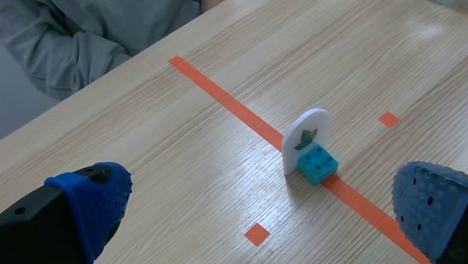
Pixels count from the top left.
For a two-finger grasp, how wide is the teal toy brick?

34 millimeters.

Could you work out the distance between the small red square @ <258, 233> and the teal toy brick @ <316, 164>?

97 millimeters.

